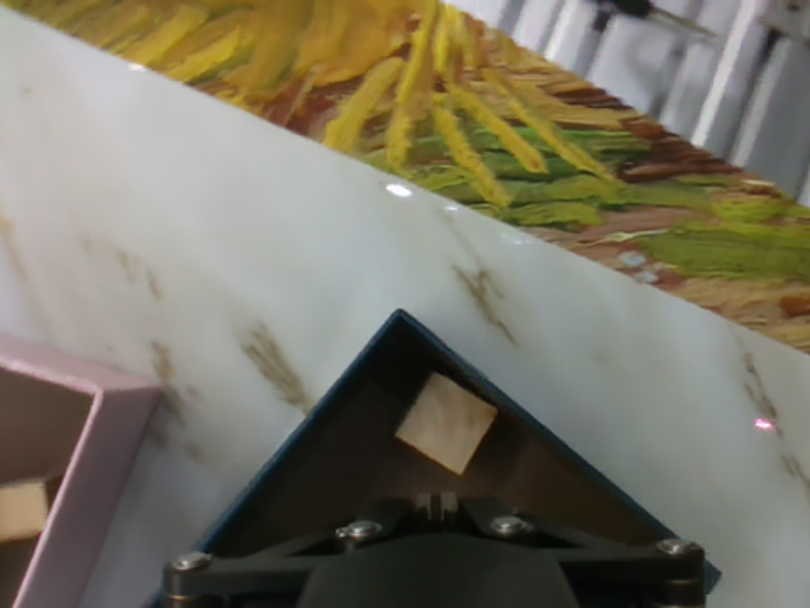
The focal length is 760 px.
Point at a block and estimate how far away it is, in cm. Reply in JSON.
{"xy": [449, 419], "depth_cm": 30.0}
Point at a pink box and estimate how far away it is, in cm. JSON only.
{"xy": [17, 411], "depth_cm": 31.1}
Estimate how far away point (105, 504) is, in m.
0.29
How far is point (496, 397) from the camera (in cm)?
29.6
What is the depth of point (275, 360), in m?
0.33
